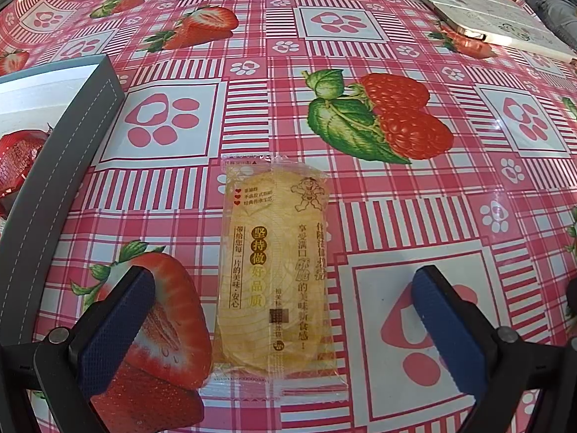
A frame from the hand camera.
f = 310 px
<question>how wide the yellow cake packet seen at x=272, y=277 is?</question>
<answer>1.6 inches</answer>
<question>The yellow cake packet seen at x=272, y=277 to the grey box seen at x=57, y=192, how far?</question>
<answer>4.2 inches</answer>
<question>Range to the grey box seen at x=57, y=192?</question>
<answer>4.5 inches</answer>
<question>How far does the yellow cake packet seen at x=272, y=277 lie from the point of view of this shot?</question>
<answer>4.4 inches</answer>
